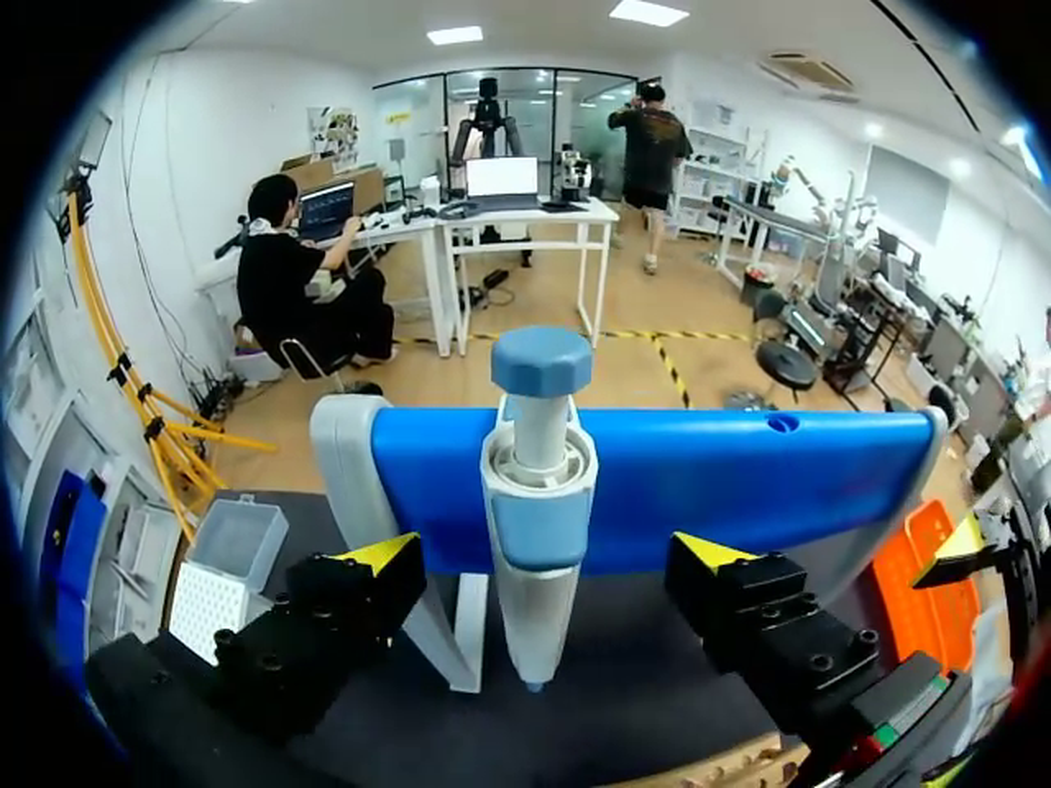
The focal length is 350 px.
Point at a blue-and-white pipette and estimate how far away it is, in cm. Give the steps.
Location: (541, 494)
Edge pixels: (486, 508), (590, 508)
Apparent size = 590 − 486 = 104 px
Real size ≈ 2.1 cm
Depth = focal length × real size ÷ apparent size = 350 × 2.1 ÷ 104 = 7.1 cm
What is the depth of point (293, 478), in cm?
126.0
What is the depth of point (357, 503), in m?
0.096
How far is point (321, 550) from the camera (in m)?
0.310
